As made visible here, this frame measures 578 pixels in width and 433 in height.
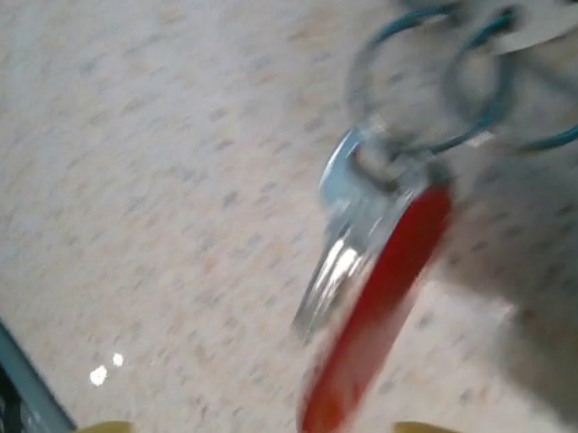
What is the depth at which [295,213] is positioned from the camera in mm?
127

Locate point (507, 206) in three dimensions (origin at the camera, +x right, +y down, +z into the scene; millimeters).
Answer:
(37, -2, 93)

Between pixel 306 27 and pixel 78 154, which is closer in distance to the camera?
pixel 306 27

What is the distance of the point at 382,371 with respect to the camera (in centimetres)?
12.0

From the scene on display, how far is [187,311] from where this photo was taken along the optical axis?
0.554 feet

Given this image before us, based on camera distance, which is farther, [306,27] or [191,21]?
[191,21]

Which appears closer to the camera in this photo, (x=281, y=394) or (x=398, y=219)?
(x=398, y=219)

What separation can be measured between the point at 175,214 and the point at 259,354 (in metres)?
0.049

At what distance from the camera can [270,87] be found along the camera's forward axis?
0.401 feet

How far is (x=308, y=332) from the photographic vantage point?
13.4 cm

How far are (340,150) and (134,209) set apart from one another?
0.087 metres

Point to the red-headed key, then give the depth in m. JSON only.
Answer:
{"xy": [378, 313], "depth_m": 0.082}

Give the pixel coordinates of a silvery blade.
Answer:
(337, 260)

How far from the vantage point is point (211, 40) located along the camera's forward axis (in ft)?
0.429

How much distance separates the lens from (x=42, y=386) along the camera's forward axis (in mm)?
291

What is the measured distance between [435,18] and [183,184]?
0.084 m

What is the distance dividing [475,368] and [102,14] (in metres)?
0.140

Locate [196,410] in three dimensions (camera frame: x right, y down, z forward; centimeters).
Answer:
(-3.2, 6.8, 18.1)

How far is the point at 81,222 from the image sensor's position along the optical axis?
0.204 m
